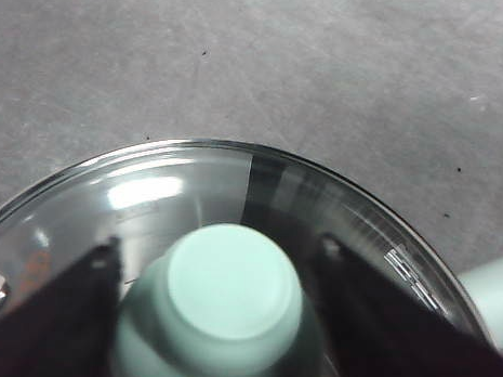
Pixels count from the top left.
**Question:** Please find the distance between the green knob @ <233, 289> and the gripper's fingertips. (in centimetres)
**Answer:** 3.0 cm.

